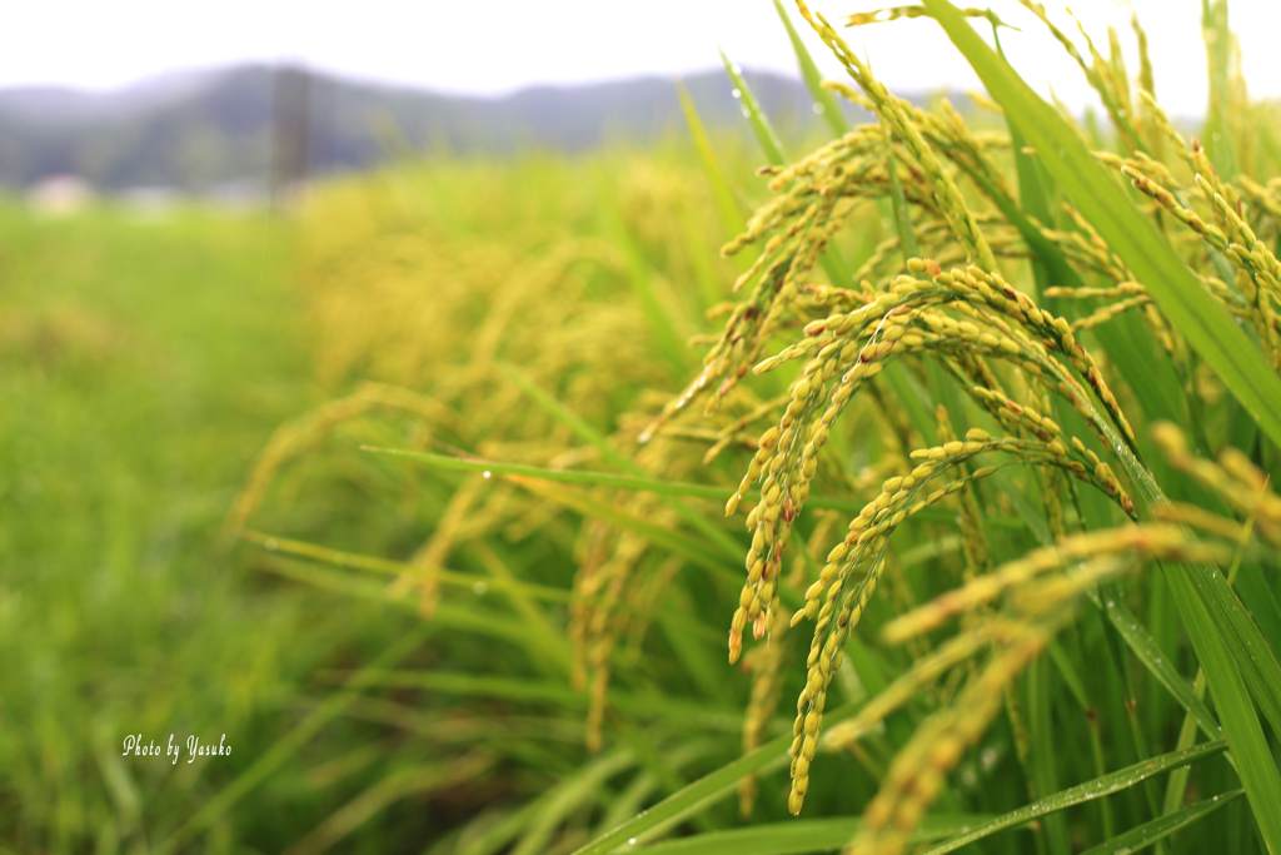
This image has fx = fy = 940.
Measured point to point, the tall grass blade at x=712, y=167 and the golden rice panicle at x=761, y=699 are 0.251 metres apart.
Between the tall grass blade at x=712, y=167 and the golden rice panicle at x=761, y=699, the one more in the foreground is the golden rice panicle.
